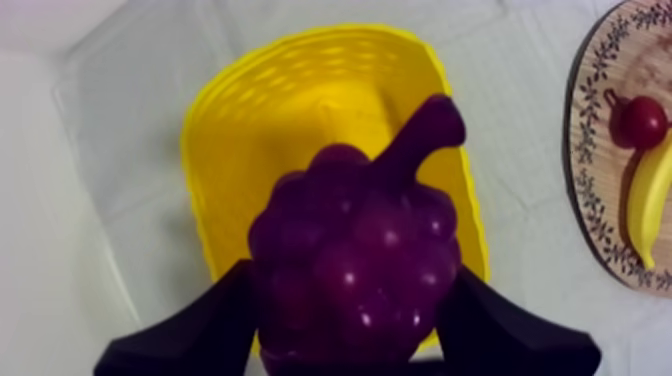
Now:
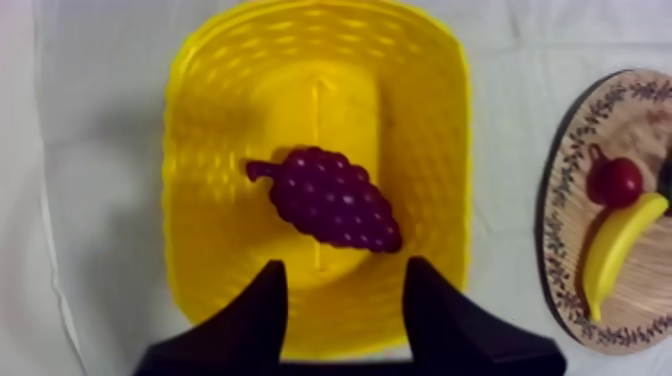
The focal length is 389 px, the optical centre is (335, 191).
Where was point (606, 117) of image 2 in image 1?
[614, 57]
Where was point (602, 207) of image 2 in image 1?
[632, 151]
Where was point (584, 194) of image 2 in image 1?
[610, 143]
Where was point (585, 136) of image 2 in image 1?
[596, 84]
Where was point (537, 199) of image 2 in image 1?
[563, 161]
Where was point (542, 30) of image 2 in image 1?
out of view
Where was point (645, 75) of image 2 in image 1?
[644, 1]
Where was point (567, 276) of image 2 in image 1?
[611, 229]
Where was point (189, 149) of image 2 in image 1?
[220, 203]
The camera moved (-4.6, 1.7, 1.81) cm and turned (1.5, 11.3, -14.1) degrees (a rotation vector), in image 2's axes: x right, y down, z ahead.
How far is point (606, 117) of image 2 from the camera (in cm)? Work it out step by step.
Same point in image 1: (614, 57)
Lens distortion: too large to triangulate
Estimated depth ≈ 32.0 cm
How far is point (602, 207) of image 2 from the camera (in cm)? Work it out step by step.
Same point in image 1: (632, 151)
Lens distortion: too large to triangulate
Estimated depth ≈ 33.2 cm
